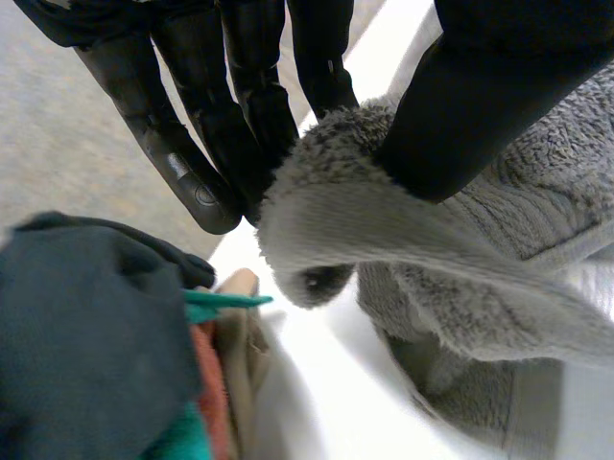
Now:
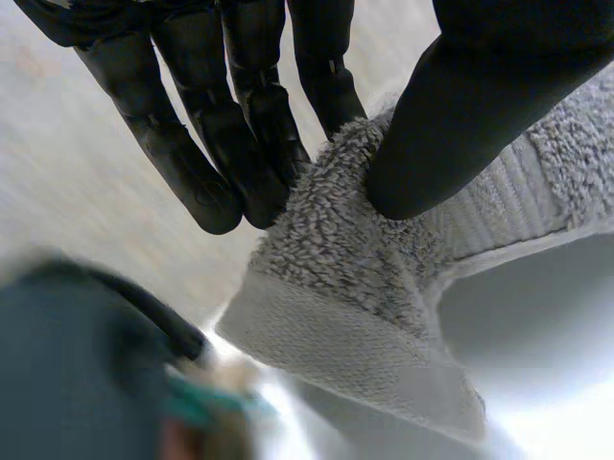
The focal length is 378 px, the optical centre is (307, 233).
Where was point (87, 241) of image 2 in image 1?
[71, 205]
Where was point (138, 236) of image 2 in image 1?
[118, 189]
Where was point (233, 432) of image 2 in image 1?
[248, 327]
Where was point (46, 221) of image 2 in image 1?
[26, 196]
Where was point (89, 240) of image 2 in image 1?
[73, 203]
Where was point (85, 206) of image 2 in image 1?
[58, 172]
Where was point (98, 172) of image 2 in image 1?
[58, 136]
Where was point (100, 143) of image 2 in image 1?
[48, 106]
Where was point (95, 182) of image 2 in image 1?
[58, 147]
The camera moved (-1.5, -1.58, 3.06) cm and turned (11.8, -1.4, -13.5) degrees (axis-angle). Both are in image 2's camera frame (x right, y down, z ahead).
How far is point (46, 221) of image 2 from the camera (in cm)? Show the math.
In image 1: (26, 196)
Lens distortion: small
Corrected for the turn = (26, 196) rotated by (-11.8, 1.4, 13.5) degrees = (51, 212)
Disparity in y = 212 − 221 = -9 px, too small to triangulate
Estimated depth ≈ 46.6 cm
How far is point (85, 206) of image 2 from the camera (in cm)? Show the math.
In image 1: (58, 172)
Lens distortion: small
Corrected for the turn = (58, 172) rotated by (-11.8, 1.4, 13.5) degrees = (89, 197)
Disparity in y = 197 − 206 = -9 px, too small to triangulate
Estimated depth ≈ 48.2 cm
